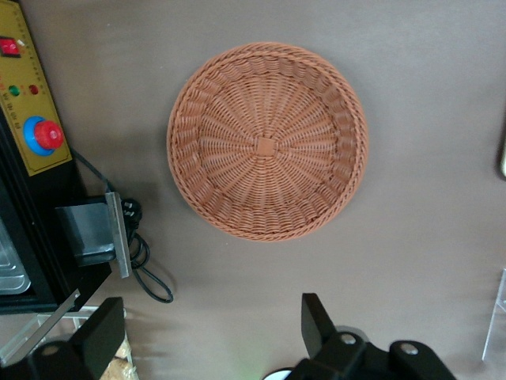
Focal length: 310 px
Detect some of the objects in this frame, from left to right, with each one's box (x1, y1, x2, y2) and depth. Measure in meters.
clear plastic container: [0, 219, 31, 295], 0.494 m
black yellow control box: [0, 0, 71, 176], 0.435 m
round wicker basket: [167, 43, 368, 241], 0.482 m

